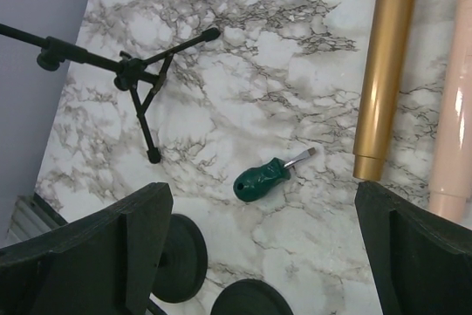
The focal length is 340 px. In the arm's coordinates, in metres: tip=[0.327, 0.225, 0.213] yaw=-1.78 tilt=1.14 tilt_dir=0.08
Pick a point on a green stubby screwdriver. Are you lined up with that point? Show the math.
Green stubby screwdriver: pixel (254, 182)
Where the gripper would land, going straight down: (383, 199)
Error right in the picture ≈ -0.122 m
Error up in the picture ≈ 0.020 m
Picture right, in the arm's axes = (cos(yaw), sin(yaw)) = (cos(-1.78), sin(-1.78)) = (-0.208, -0.978)
Picture up, in the arm's axes = (-sin(yaw), cos(yaw)) = (0.978, -0.208)
Move = error right × picture right + error up × picture up = -0.122 × (-0.208, -0.978) + 0.020 × (0.978, -0.208) = (0.045, 0.115) m
Target = tip + move = (0.327, 0.225) + (0.045, 0.115) = (0.372, 0.340) m
Distance to move = √(0.045² + 0.115²) = 0.123 m
Lined up (within 0.02 m)? 0.123 ≥ 0.02, so no
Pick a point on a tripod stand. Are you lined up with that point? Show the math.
Tripod stand: pixel (57, 51)
Where the gripper would land, going straight down: (383, 199)
Error right in the picture ≈ -0.292 m
Error up in the picture ≈ 0.160 m
Picture right, in the arm's axes = (cos(yaw), sin(yaw)) = (cos(-1.78), sin(-1.78)) = (-0.208, -0.978)
Picture up, in the arm's axes = (-sin(yaw), cos(yaw)) = (0.978, -0.208)
Move = error right × picture right + error up × picture up = -0.292 × (-0.208, -0.978) + 0.160 × (0.978, -0.208) = (0.217, 0.252) m
Target = tip + move = (0.327, 0.225) + (0.217, 0.252) = (0.544, 0.477) m
Distance to move = √(0.217² + 0.252²) = 0.333 m
Lined up (within 0.02 m)? 0.333 ≥ 0.02, so no
